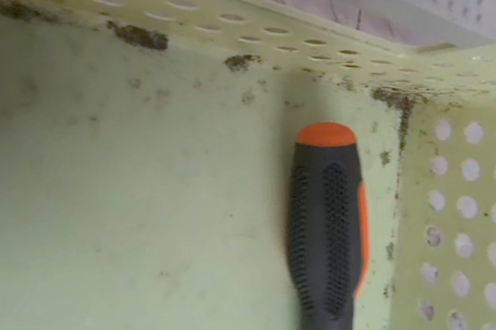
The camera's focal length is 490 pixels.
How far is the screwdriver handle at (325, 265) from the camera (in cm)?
17.8
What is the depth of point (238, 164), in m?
0.18
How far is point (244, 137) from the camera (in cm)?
17.9
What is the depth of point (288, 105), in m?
0.19
